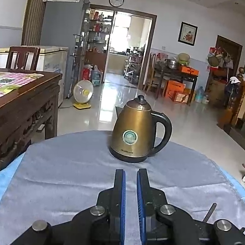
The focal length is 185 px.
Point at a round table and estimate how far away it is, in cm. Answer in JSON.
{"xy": [68, 170], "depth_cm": 56.4}
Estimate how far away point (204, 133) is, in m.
2.780
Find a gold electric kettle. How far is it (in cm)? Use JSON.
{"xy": [139, 132], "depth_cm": 64.3}
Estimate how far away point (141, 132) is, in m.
0.645
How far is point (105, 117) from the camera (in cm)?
264.5
